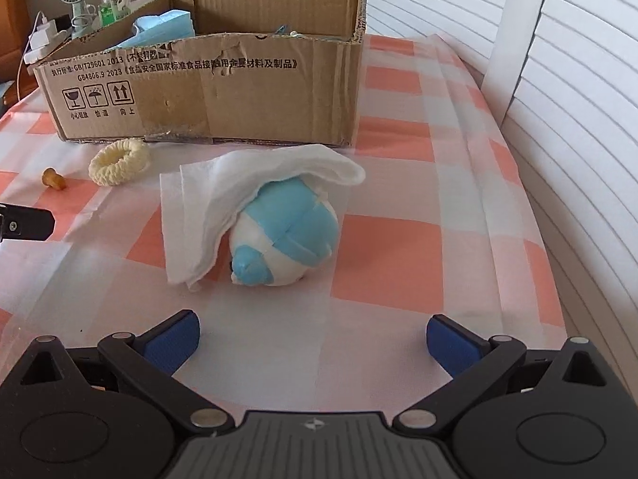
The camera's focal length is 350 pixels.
(1) Putting the blue-and-white soft toy into the spot the cream scrunchie currently occupies means moving it which way in the image, right or left?
Solution: Left
(2) After rotating the frame by 180°, which direction from the cream scrunchie, left or right, would you look to find the blue-and-white soft toy?
Solution: Left
(3) Moving at the same steady speed straight from the camera, which could the gripper reach first, the blue-and-white soft toy or the cream scrunchie?
Solution: The blue-and-white soft toy
(4) A shout from the camera bounces off each object. Which of the cream scrunchie or the blue-and-white soft toy sends its echo back slower?
Solution: The cream scrunchie
